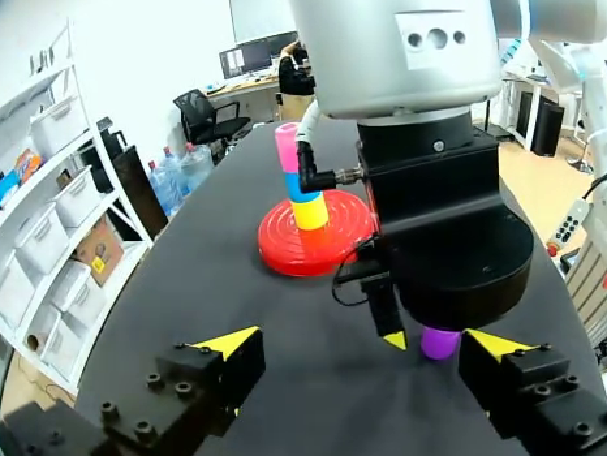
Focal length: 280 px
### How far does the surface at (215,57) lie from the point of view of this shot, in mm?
Looks like 2792 mm.

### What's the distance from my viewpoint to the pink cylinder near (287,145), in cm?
That's 31.7 cm.

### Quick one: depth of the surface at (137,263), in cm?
It's 140.7 cm away.

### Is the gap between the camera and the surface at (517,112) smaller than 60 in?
Nope.

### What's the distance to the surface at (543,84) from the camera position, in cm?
Close to 150.4 cm.

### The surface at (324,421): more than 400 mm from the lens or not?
Nope.

